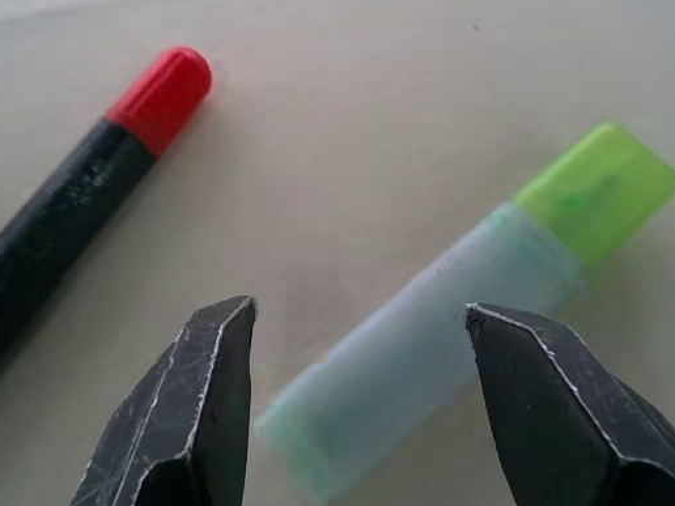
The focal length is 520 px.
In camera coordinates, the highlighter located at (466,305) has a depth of 11.5 centimetres.
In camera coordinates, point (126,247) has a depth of 13.1 centimetres.
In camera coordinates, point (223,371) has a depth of 7.3 centimetres.
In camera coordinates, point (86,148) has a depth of 12.4 centimetres.
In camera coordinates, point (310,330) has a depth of 12.6 centimetres.
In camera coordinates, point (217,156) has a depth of 14.1 centimetres.
